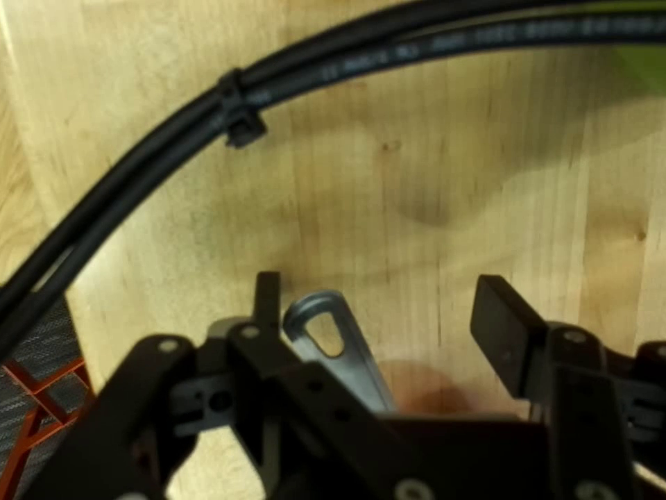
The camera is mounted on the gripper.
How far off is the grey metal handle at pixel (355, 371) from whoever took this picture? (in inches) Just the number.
6.2
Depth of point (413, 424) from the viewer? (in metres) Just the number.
0.096
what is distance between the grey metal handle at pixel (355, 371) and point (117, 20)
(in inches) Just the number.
4.9
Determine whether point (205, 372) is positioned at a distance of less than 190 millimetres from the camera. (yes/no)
yes
